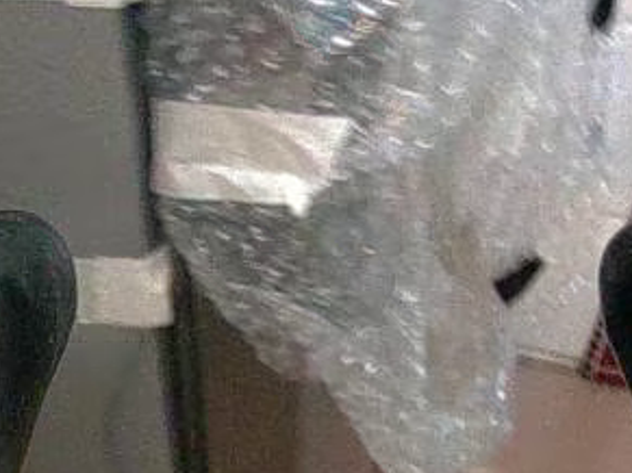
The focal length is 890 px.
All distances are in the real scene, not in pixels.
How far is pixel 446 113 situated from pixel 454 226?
0.08 m

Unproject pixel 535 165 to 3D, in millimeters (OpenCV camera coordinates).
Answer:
(85, -28, 350)

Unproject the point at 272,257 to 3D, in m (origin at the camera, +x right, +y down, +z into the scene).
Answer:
(-0.015, 0.007, 0.296)

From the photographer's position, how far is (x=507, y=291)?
442mm

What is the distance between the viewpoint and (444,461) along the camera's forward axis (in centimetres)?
41.7

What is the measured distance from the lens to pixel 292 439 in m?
0.40

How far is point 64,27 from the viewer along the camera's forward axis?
28.9 centimetres

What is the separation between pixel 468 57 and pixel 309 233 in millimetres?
75

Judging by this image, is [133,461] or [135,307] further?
[133,461]

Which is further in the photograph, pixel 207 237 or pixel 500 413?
pixel 500 413

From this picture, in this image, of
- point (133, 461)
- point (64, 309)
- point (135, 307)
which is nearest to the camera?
point (64, 309)

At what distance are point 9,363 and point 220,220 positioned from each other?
0.701ft

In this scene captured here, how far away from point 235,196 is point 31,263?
19.8cm

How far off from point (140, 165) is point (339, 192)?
8.3 centimetres

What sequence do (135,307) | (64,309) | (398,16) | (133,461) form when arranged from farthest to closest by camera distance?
(133,461) → (135,307) → (398,16) → (64,309)

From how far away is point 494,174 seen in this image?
34.0cm

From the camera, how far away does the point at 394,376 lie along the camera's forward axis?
0.37 meters

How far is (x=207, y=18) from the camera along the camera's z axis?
0.27 meters

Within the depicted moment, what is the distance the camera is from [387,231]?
31.0cm

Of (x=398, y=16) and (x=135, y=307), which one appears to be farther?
(x=135, y=307)

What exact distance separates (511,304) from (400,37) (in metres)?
0.22

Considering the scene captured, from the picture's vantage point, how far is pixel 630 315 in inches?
3.77

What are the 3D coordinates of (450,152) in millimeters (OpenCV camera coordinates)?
(47, -29, 312)
